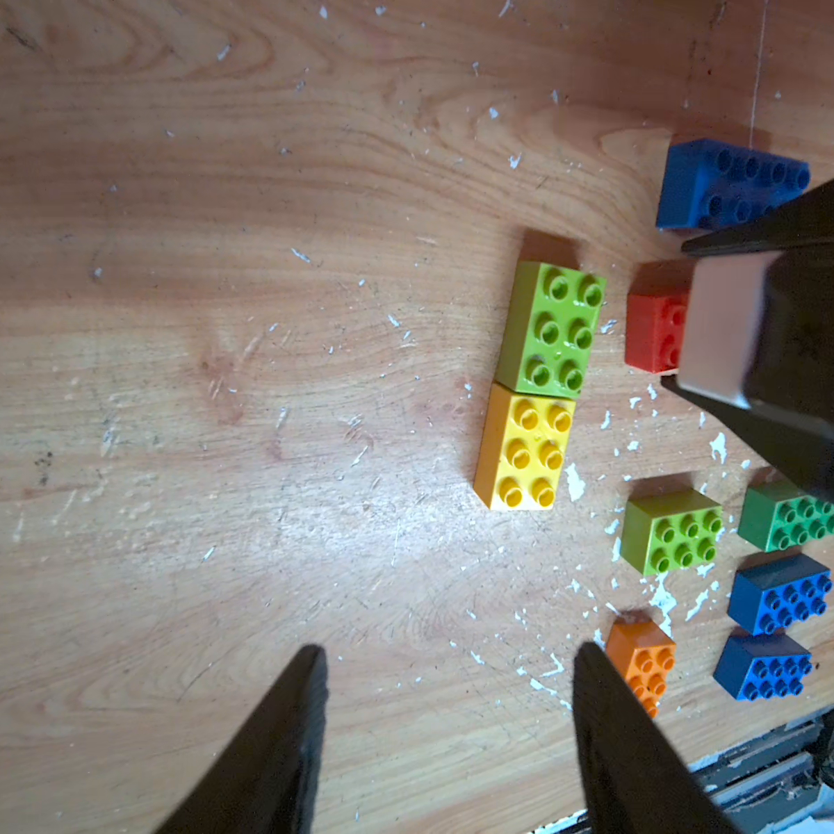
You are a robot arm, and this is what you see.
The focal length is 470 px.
Which direction on screen, down or up, brings the blue two-by-four plastic brick at [778, 595] to the yellow studded plastic brick at [527, 424]? Answer in JSON.
=> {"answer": "up"}
Going by the photo, to move the yellow studded plastic brick at [527, 424] to where the blue two-by-four plastic brick at [778, 595] is, would you go right or left? Answer in JSON.
=> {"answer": "right"}
Does the yellow studded plastic brick at [527, 424] span more than 1cm in width? Answer in JSON.
=> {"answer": true}
In the robot's view, is the lime-green studded plastic brick at [555, 297] wider than 7cm? Answer in JSON.
=> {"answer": false}
What horizontal direction, left or right, takes the blue two-by-four plastic brick at [778, 595] to the lime-green studded plastic brick at [555, 297] in this picture? Answer in JSON.
=> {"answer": "left"}
If the lime-green studded plastic brick at [555, 297] is your reference, is the blue two-by-four plastic brick at [778, 595] up or down in this image? Answer in JSON.
=> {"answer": "down"}
Is the lime-green studded plastic brick at [555, 297] farther from the camera than the blue two-by-four plastic brick at [778, 595]? Answer farther if so, closer if not. Answer in JSON.
=> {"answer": "closer"}
